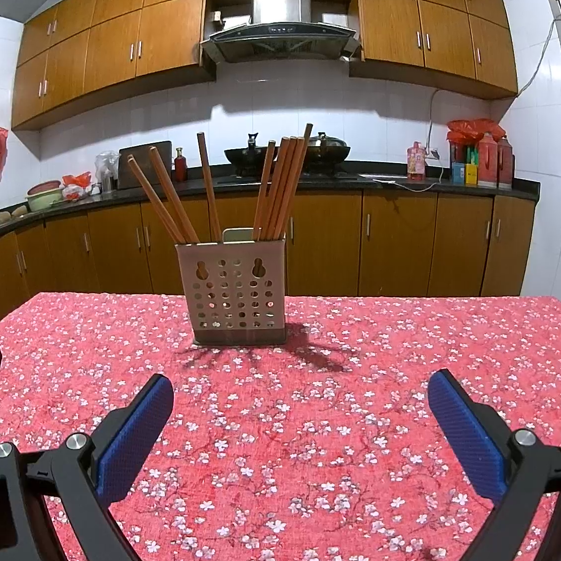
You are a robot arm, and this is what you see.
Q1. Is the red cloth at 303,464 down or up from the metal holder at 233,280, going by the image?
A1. down

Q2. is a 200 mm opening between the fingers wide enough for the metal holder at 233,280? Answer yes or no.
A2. yes

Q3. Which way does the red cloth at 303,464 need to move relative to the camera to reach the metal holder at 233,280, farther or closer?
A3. farther

